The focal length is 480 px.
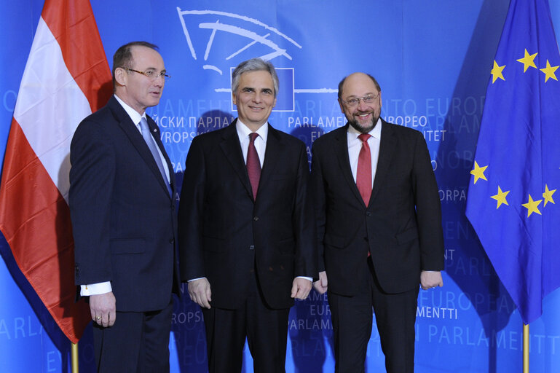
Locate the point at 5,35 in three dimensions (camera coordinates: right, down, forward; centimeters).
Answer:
(-165, -91, 289)

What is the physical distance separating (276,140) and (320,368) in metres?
1.95

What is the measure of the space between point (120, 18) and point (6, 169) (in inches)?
51.4

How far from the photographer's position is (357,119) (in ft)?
8.13

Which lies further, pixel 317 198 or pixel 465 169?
pixel 465 169

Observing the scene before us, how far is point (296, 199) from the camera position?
237 cm

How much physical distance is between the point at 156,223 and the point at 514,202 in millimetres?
2115

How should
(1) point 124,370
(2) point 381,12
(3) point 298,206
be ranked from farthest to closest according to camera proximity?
1. (2) point 381,12
2. (3) point 298,206
3. (1) point 124,370

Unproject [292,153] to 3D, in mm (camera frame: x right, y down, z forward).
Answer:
(61, -163, 2377)

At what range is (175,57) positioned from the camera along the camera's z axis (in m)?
3.30

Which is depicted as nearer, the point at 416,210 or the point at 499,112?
the point at 416,210

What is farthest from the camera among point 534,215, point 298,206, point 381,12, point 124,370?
point 381,12

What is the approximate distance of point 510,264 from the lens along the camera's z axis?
2900mm

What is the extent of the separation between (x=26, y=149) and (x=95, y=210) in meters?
1.07

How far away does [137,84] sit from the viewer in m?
2.09

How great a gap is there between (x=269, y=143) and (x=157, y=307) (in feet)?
3.00

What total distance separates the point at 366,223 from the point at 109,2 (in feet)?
7.47

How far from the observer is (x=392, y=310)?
2.41m

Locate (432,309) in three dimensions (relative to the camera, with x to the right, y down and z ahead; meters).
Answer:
(1.08, 0.88, 3.43)

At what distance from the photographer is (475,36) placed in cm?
328

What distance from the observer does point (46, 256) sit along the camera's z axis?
2.60m

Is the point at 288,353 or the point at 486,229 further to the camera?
the point at 288,353

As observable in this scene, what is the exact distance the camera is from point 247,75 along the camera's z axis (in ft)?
7.75
